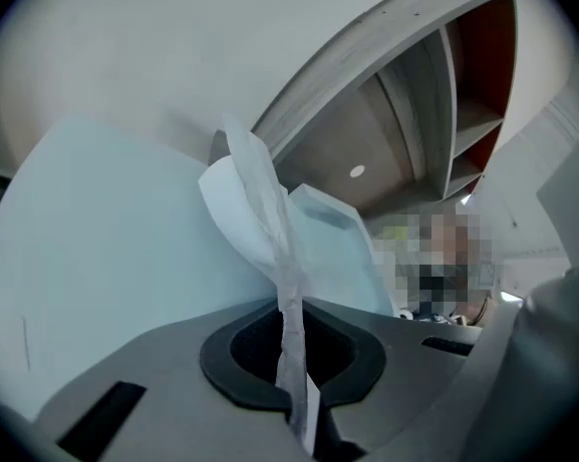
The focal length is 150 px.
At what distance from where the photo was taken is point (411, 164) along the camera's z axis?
0.428m

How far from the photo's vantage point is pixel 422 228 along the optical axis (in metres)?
0.633

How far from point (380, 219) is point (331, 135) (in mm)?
486

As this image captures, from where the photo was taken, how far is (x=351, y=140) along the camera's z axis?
1.065 feet

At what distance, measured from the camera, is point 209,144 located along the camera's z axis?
0.858 feet

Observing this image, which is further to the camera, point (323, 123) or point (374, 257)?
point (374, 257)

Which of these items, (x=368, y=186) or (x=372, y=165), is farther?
(x=368, y=186)

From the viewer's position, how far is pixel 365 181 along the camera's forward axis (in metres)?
0.486

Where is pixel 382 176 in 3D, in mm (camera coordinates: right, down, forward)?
(334, -189, 476)

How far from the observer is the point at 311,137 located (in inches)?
11.84

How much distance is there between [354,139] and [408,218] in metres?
0.442

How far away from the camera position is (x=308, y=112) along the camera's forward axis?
15.4 centimetres

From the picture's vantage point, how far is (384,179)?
1.619ft

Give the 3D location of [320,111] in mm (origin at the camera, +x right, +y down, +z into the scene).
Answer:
(36, -131, 139)

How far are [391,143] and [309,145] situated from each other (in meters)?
0.246

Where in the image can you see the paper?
[258, 176]

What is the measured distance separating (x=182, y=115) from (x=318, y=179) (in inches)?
14.70

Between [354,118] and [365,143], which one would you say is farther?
[365,143]
